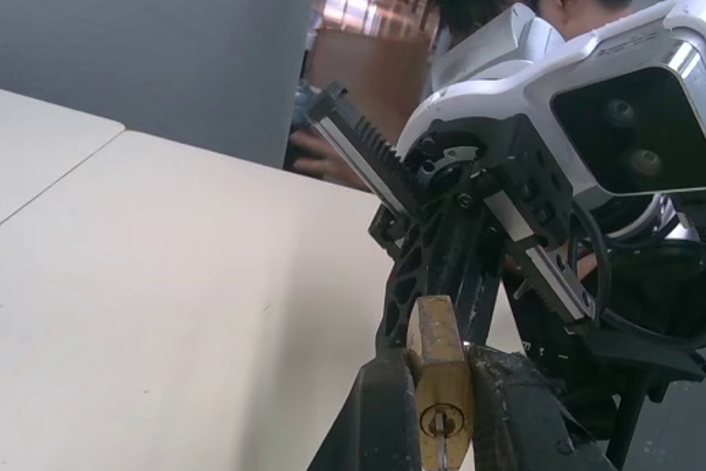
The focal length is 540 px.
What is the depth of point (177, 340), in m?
0.300
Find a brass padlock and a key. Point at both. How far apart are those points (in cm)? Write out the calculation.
Brass padlock: pixel (438, 382), depth: about 9.5 cm
Key: pixel (443, 468), depth: about 9.9 cm
Offset in the image plane: about 1.6 cm
Depth offset = 9.9 - 9.5 = 0.4 cm
Straight-line distance = sqrt(offset in the image plane^2 + depth offset^2) = sqrt(1.6^2 + 0.4^2) = 1.6 cm
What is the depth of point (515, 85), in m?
0.159
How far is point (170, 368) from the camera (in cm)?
28.2
